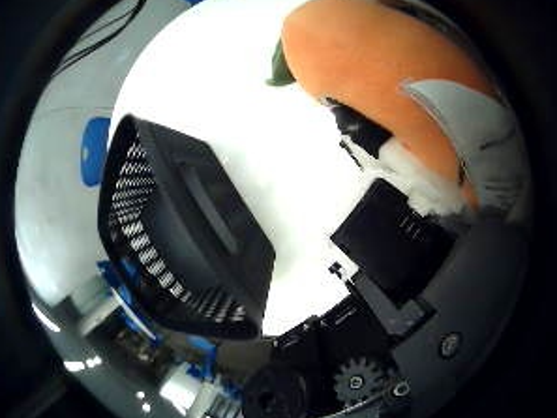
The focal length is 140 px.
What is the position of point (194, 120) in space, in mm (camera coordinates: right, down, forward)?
(-152, -161, 205)

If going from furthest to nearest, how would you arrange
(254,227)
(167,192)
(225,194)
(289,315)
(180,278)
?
(180,278)
(289,315)
(254,227)
(225,194)
(167,192)

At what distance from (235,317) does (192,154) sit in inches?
8.85

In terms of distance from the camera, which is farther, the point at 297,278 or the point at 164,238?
the point at 164,238

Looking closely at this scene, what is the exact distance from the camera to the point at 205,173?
5.98 inches

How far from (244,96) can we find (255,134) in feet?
0.227

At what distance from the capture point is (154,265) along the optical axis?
0.300 meters

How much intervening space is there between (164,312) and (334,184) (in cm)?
48.9

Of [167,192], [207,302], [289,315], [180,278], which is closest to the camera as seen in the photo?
[167,192]

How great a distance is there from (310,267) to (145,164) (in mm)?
336

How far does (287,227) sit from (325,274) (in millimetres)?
110

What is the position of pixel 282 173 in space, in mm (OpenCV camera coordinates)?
(6, -52, 203)

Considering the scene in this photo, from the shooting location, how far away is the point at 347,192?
0.626ft

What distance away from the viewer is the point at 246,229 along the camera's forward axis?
179 millimetres

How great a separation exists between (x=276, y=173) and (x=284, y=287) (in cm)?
21.1

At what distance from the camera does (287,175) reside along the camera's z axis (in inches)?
7.95

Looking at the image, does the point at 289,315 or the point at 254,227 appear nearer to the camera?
the point at 254,227

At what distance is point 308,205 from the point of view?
20.7 cm

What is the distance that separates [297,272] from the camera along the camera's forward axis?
0.785 feet

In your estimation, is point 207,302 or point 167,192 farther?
point 207,302

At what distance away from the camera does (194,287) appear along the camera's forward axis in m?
0.313

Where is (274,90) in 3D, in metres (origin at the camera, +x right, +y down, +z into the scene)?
(-0.004, -0.177, 0.173)

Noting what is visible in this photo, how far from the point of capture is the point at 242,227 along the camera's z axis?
0.563 feet
